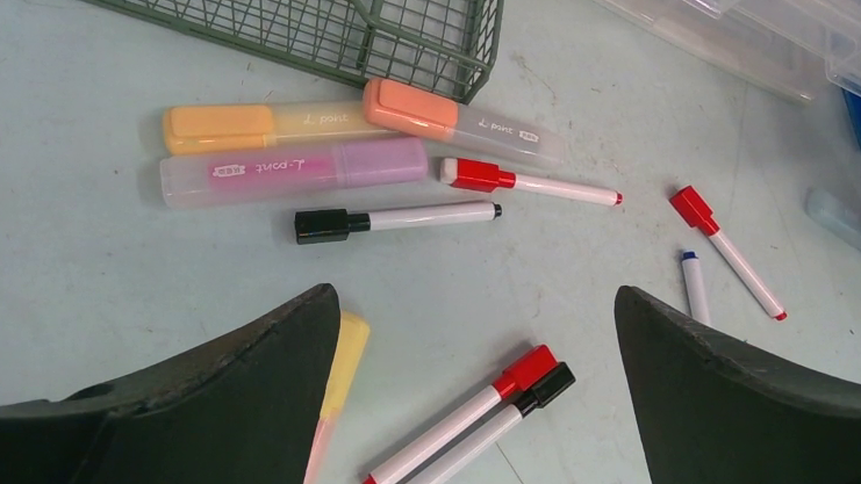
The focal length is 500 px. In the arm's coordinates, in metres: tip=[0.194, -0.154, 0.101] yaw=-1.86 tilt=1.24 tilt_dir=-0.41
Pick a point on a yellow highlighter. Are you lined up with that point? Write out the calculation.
Yellow highlighter: pixel (217, 128)
Where the gripper would land if lowered vertically: (404, 342)
Error right in the picture ≈ -0.092 m
Error up in the picture ≈ 0.087 m
Picture right, in the arm's axes = (cos(yaw), sin(yaw)) = (cos(-1.86), sin(-1.86)) = (-0.285, -0.958)
Picture up, in the arm's axes = (-sin(yaw), cos(yaw)) = (0.958, -0.285)
Move = error right × picture right + error up × picture up = -0.092 × (-0.285, -0.958) + 0.087 × (0.958, -0.285) = (0.110, 0.063) m
New position = tip + move = (0.194, -0.154) + (0.110, 0.063) = (0.304, -0.091) m
Length of the move = √(0.110² + 0.063²) = 0.127 m
Lined up (within 0.02 m)? 0.127 ≥ 0.02, so no
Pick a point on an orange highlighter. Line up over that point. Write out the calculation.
Orange highlighter: pixel (402, 109)
Where the gripper would land if lowered vertically: (404, 342)
Error right in the picture ≈ -0.013 m
Error up in the picture ≈ 0.106 m
Picture right, in the arm's axes = (cos(yaw), sin(yaw)) = (cos(-1.86), sin(-1.86)) = (-0.285, -0.958)
Picture up, in the arm's axes = (-sin(yaw), cos(yaw)) = (0.958, -0.285)
Move = error right × picture right + error up × picture up = -0.013 × (-0.285, -0.958) + 0.106 × (0.958, -0.285) = (0.105, -0.018) m
New position = tip + move = (0.194, -0.154) + (0.105, -0.018) = (0.299, -0.172) m
Length of the move = √(0.105² + (-0.018)²) = 0.107 m
Lined up already (within 0.02 m)? 0.107 ≥ 0.02, so no
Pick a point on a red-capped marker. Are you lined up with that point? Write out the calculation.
Red-capped marker: pixel (687, 200)
Where the gripper would land if lowered vertically: (404, 342)
Error right in the picture ≈ 0.173 m
Error up in the picture ≈ 0.095 m
Picture right, in the arm's axes = (cos(yaw), sin(yaw)) = (cos(-1.86), sin(-1.86)) = (-0.285, -0.958)
Picture up, in the arm's axes = (-sin(yaw), cos(yaw)) = (0.958, -0.285)
Move = error right × picture right + error up × picture up = 0.173 × (-0.285, -0.958) + 0.095 × (0.958, -0.285) = (0.042, -0.193) m
New position = tip + move = (0.194, -0.154) + (0.042, -0.193) = (0.236, -0.347) m
Length of the move = √(0.042² + (-0.193)²) = 0.198 m
Lined up (within 0.02 m)? 0.198 ≥ 0.02, so no
